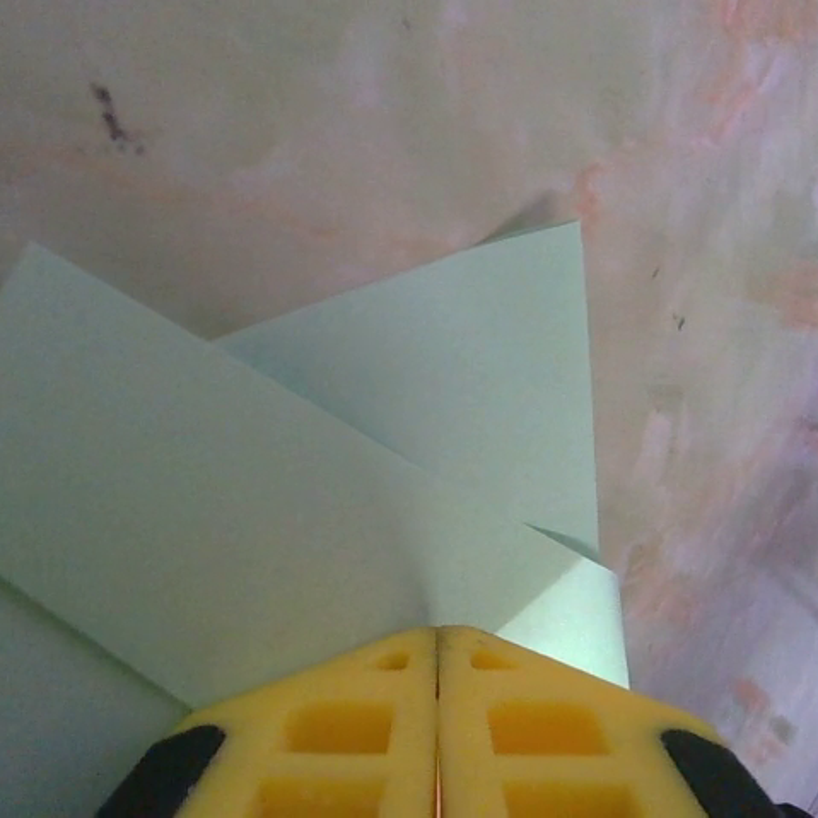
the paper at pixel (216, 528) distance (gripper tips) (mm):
41
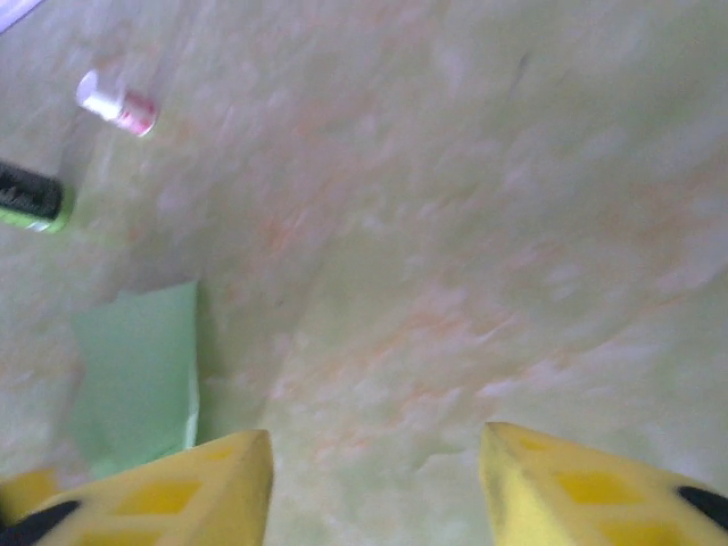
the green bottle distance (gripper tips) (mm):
415
